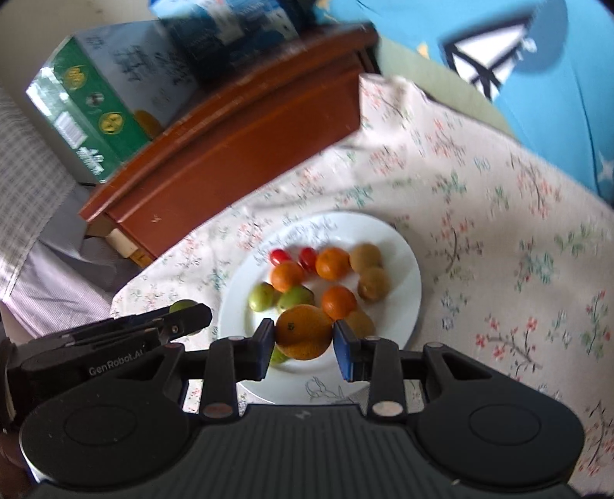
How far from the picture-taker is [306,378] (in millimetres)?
219

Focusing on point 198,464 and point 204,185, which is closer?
point 198,464

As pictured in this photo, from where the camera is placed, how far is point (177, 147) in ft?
1.075

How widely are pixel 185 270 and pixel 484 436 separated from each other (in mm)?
426

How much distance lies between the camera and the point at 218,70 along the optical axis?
493 millimetres

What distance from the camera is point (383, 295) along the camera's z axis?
0.768ft

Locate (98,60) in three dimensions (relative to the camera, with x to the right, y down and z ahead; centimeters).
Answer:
(-25.5, -23.7, 22.6)

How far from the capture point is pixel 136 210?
383 millimetres

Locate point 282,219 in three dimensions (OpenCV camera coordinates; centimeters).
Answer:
(-3.2, -3.8, 36.4)

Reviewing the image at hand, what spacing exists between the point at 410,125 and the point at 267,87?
0.181 m

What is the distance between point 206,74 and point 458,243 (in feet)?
1.865

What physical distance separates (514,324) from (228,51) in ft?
2.019

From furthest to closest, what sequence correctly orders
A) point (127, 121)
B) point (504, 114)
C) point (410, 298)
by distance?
point (127, 121) → point (410, 298) → point (504, 114)

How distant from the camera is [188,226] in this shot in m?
0.430

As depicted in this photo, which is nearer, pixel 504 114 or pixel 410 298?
pixel 504 114

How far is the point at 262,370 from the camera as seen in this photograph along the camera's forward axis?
3.75 inches

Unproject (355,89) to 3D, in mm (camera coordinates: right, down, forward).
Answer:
(67, -218, 347)

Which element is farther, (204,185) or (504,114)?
(204,185)

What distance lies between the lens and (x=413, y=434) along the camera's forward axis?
4.7 centimetres

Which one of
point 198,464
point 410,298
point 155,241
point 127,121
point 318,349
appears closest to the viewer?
point 198,464

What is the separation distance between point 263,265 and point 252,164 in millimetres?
157

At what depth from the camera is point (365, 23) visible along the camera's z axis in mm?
274

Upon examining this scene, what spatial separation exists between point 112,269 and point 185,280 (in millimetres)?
333
